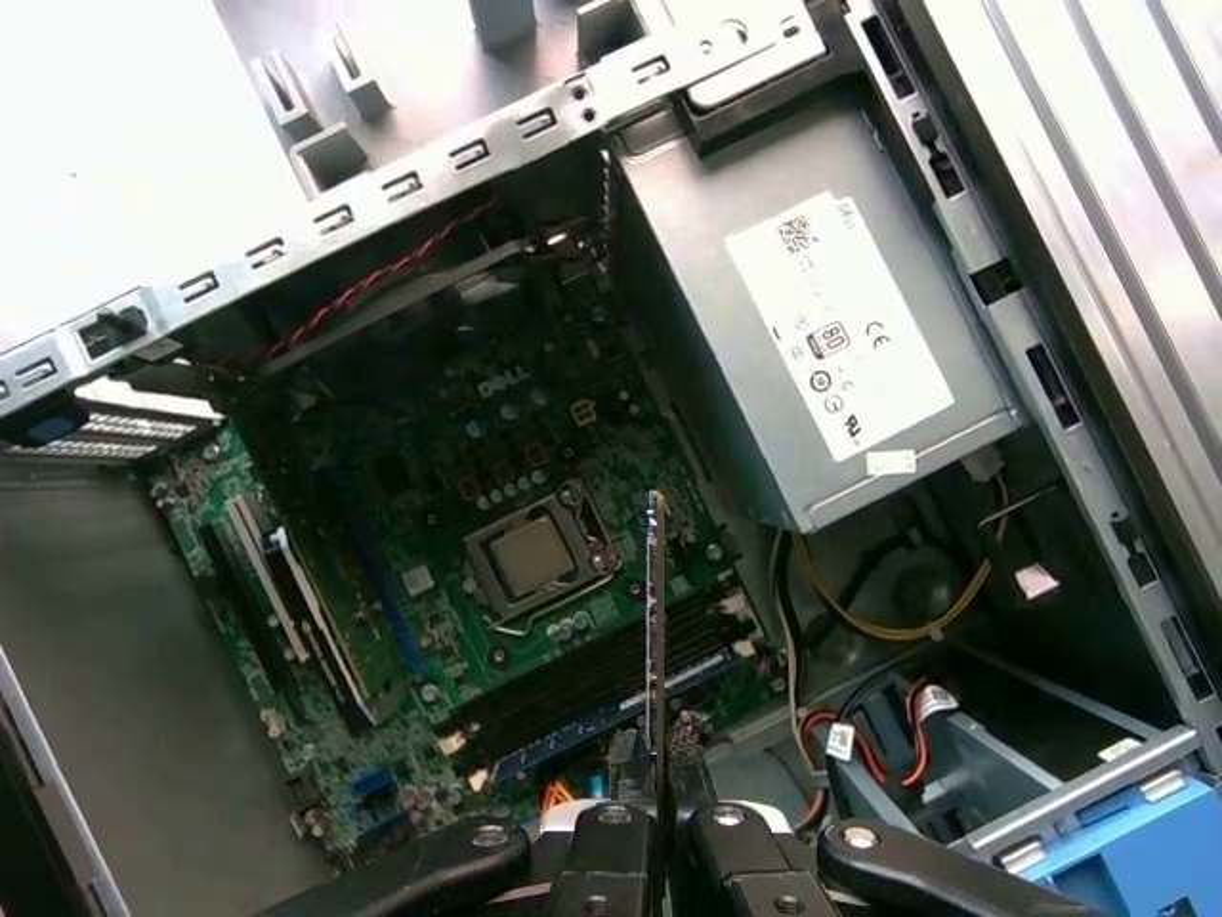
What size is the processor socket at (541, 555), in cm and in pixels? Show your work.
True span ~ 6.7 cm
Edges: (480, 588), (601, 523)
Span in the image = sqrt((601 - 480)**2 + (588 - 523)**2) = 137 px
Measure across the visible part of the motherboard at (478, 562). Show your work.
True span ~ 24.3 cm
Edges: (240, 666), (692, 471)
Span in the image = sqrt((692 - 240)**2 + (666 - 471)**2) = 492 px
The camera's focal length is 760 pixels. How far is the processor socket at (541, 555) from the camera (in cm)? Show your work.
Depth = focal length * true span / span in the image = 760 * 6.7 / 137 = 37.2 cm
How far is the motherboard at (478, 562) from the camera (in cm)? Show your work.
Depth = focal length * true span / span in the image = 760 * 24.3 / 492 = 37.5 cm
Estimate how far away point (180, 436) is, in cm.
36.4
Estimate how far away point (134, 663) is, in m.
0.313
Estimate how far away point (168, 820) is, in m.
0.289
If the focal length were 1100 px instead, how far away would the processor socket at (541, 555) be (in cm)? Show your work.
Depth = focal length * true span / span in the image = 1100 * 6.7 / 137 = 53.8 cm
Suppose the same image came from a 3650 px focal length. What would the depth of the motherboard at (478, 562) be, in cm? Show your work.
Depth = focal length * true span / span in the image = 3650 * 24.3 / 492 = 180.3 cm
